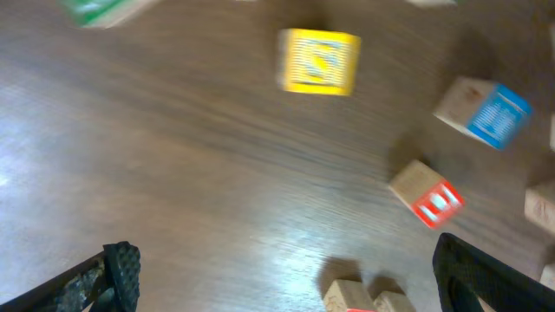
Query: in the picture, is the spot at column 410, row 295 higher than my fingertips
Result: No.
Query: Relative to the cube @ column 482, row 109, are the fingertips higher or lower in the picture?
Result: The fingertips are lower in the picture.
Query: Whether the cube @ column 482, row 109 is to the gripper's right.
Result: yes
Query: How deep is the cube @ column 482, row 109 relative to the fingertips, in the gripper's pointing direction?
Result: 3.6 inches.
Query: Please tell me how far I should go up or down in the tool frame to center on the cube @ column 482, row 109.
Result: That's 1.0 inches up, gripper frame.
